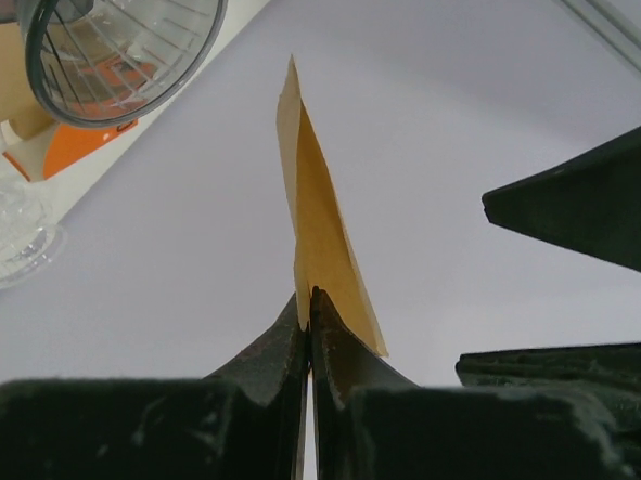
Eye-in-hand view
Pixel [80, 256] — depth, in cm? It's 65.4 cm away.
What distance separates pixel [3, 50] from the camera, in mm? The depth is 365 mm.
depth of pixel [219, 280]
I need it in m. That's 0.651 m.
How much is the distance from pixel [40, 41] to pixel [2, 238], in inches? Somewhere around 21.3 in.
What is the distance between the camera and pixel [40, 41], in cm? Maybe 15.3 cm.
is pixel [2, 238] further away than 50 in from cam no
